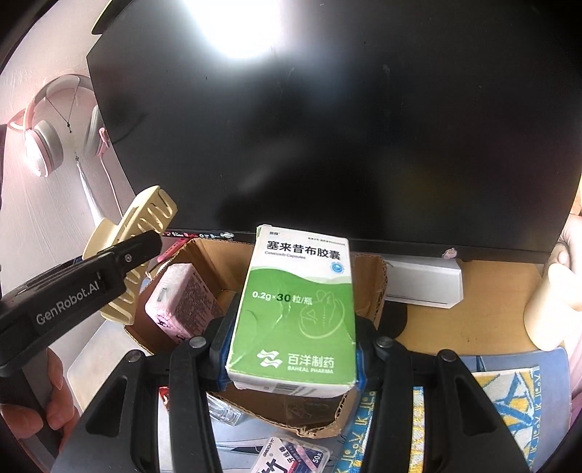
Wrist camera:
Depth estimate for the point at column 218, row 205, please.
0.257 m.
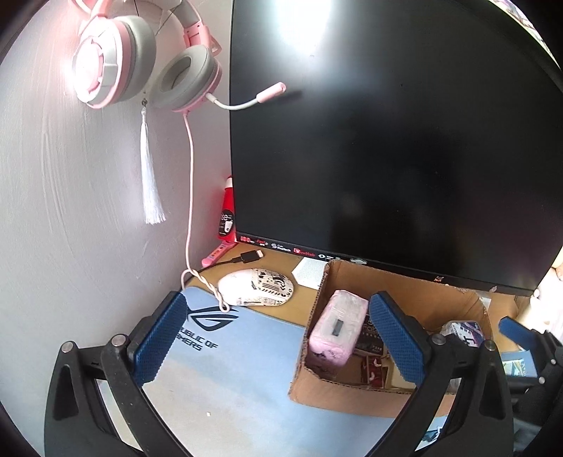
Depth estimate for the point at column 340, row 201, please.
0.233 m.
